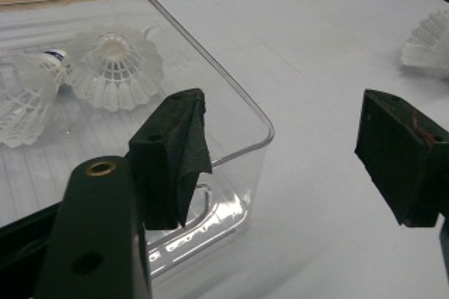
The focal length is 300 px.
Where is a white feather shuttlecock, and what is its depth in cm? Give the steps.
Location: (13, 82)
Edges: (5, 143), (18, 54)
Apparent size = sqrt((18 - 5)**2 + (143 - 54)**2) = 90 px
True size ~ 6.0 cm
Distance from the camera = focal length * true size / apparent size = 300 * 6.0 / 90 = 20.0 cm
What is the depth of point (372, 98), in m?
0.100
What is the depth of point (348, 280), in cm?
17.3
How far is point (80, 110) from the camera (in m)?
0.229
